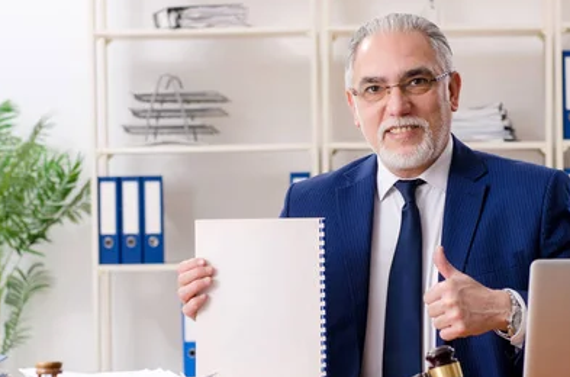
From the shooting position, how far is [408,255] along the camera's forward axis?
2513mm

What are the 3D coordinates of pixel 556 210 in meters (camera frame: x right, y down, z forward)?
(0.58, 0.05, 2.53)

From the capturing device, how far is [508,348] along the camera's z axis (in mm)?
2449

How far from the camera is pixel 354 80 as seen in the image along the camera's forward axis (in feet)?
8.61

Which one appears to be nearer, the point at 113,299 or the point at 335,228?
the point at 335,228

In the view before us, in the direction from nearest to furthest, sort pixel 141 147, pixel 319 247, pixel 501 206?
pixel 319 247 < pixel 501 206 < pixel 141 147

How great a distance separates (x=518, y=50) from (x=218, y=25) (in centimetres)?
115

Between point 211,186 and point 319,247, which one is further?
point 211,186

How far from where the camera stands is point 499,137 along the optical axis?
13.7ft

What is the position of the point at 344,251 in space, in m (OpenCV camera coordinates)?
(0.13, 0.14, 2.57)

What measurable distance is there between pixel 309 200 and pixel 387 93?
0.32 meters

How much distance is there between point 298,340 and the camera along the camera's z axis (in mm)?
2159

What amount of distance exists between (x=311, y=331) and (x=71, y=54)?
2.68m

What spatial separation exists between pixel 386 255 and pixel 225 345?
553mm

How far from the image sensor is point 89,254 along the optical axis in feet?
15.0

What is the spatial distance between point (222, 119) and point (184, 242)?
1.61ft

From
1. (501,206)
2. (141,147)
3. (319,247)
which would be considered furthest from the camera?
(141,147)

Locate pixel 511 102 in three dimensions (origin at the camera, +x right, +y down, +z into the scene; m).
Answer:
(0.86, -0.33, 4.48)

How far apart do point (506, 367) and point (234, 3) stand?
2412 mm

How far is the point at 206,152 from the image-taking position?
4.45 m

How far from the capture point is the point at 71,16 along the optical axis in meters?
4.58

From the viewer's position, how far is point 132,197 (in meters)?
4.21

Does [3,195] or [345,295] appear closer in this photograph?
[345,295]
